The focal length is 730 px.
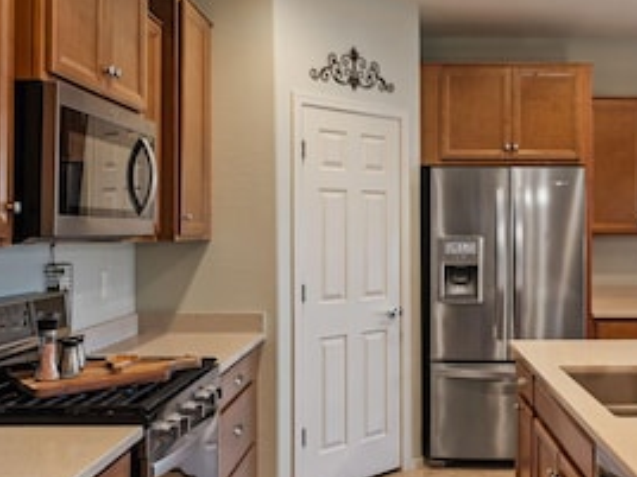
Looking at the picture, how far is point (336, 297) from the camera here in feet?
12.5

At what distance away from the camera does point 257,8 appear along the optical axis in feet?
11.9

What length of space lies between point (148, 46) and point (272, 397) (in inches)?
68.4

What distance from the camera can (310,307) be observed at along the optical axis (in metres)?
3.71

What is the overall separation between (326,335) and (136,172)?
1605mm

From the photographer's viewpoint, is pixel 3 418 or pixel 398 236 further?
pixel 398 236

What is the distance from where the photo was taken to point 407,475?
405 cm

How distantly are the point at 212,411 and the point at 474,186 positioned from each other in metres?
2.23

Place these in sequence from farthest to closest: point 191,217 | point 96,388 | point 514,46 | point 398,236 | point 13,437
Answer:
point 514,46 → point 398,236 → point 191,217 → point 96,388 → point 13,437

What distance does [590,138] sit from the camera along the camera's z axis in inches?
165

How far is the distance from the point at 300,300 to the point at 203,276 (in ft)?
1.60

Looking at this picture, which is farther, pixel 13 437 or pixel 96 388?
pixel 96 388

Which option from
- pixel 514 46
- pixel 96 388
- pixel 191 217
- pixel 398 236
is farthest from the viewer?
pixel 514 46

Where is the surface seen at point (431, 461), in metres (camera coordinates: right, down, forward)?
(0.67, 1.30, 4.20)

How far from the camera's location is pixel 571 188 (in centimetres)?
403

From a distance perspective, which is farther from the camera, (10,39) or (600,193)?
(600,193)

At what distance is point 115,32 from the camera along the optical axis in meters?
2.36

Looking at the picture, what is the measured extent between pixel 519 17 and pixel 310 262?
6.81 feet

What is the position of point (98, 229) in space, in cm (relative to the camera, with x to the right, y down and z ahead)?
(-63, -3, 221)

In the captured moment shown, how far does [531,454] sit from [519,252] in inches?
61.6

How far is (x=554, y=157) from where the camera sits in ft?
13.8

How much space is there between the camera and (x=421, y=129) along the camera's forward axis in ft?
14.0

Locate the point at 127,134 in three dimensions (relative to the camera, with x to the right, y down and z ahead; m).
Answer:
(-0.60, -0.34, 2.40)
